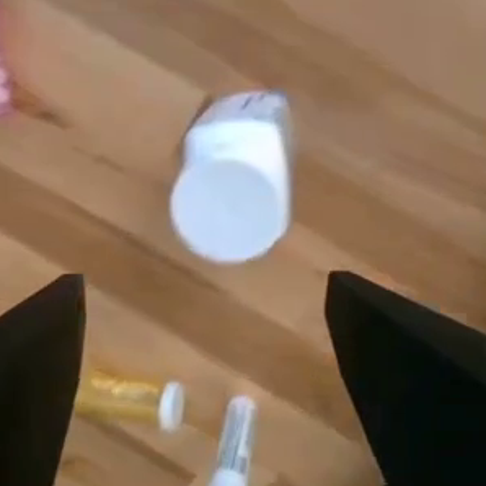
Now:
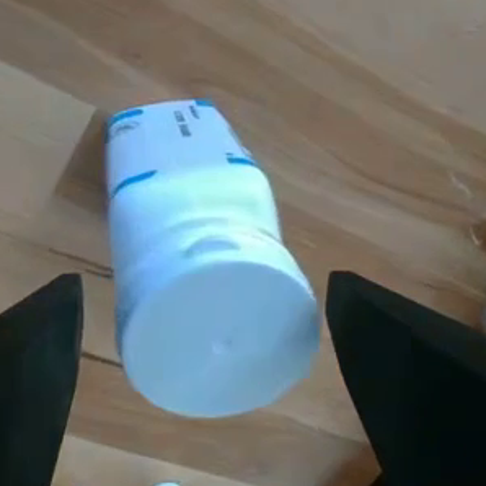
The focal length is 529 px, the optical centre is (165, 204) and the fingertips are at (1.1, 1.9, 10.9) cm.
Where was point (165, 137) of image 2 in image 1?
[236, 108]
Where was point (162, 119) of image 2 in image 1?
[238, 99]
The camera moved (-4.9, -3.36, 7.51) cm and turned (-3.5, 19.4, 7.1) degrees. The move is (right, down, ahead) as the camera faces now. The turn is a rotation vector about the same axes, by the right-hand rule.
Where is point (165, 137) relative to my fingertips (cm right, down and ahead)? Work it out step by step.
Same point in image 1: (236, 108)
Lens distortion: small
With the camera's turn undone = (236, 108) rotated by (3.5, -19.4, -7.1) degrees = (40, 75)
Shift in x = 40 - 165 = -125 px
Pixels from centre = 40 - 165 = -125 px
Depth = (focal length * move right - pixels from centre * move ahead) / shift = (529 * (-4.9) - (-125) * 7.51) / (-125) = (-2592.1 - (-938.75)) / (-125) = -1653.35 / (-125) = 13.2 cm
Right of the camera = (x - centre x) * depth / focal length = (165 - 165) * 13.2 / 529 = 0.0 cm
Down from the camera = (y - centre y) * depth / focal length = (137 - 204) * 13.2 / 529 = -1.7 cm
Offset = (right, down, depth) - fingertips = (0.0, -1.7, 13.2) - (1.1, 1.9, 10.9) = (-1.1, -3.6, 2.3) cm
Between the fingers? no
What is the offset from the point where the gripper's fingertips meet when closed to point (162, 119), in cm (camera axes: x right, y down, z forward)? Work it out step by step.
Same point in image 1: (238, 99)
Lens distortion: small
With the camera's turn undone = (238, 99) rotated by (3.5, -19.4, -7.1) degrees = (41, 66)
Shift in x = 41 - 162 = -121 px
Pixels from centre = 41 - 165 = -124 px
Depth = (focal length * move right - pixels from centre * move ahead) / shift = (529 * (-4.9) - (-124) * 7.51) / (-121) = (-2592.1 - (-931.24)) / (-121) = -1660.86 / (-121) = 13.7 cm
Right of the camera = (x - centre x) * depth / focal length = (162 - 165) * 13.7 / 529 = -0.1 cm
Down from the camera = (y - centre y) * depth / focal length = (119 - 204) * 13.7 / 529 = -2.2 cm
Offset = (right, down, depth) - fingertips = (-0.1, -2.2, 13.7) - (1.1, 1.9, 10.9) = (-1.2, -4.1, 2.8) cm
Between the fingers? no
